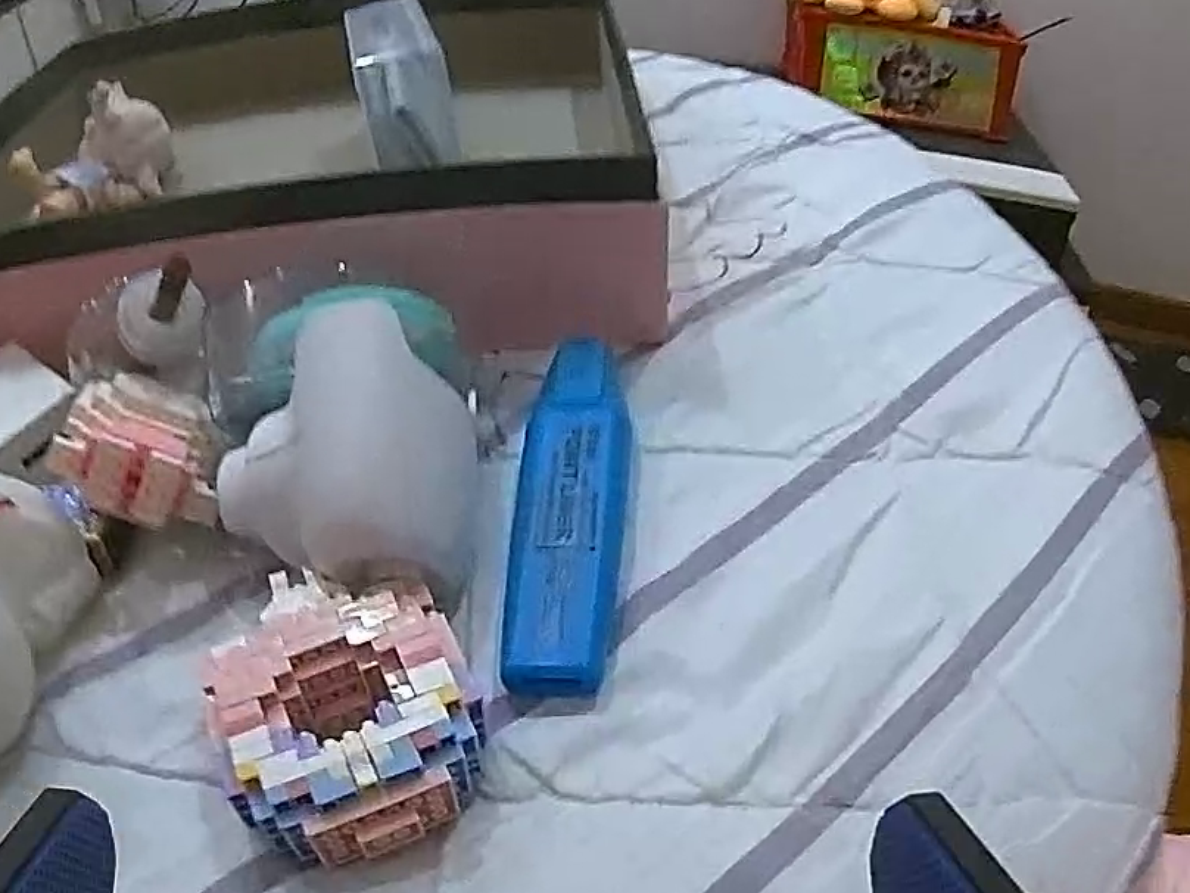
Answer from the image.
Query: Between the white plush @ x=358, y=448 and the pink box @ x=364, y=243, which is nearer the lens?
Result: white plush
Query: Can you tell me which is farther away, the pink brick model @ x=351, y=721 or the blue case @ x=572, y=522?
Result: blue case
